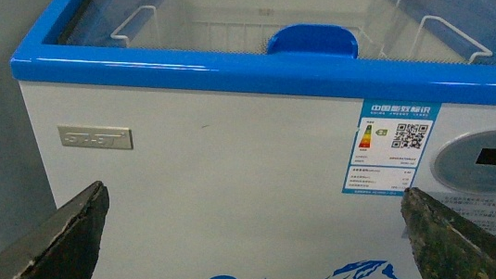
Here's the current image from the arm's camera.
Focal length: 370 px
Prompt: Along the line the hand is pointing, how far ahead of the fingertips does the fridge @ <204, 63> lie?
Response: It's 8.3 in.

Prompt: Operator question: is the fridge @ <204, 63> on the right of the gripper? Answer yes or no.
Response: No.

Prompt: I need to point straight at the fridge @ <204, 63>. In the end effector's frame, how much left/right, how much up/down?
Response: The gripper should go 0.9 in left and 1.7 in down.

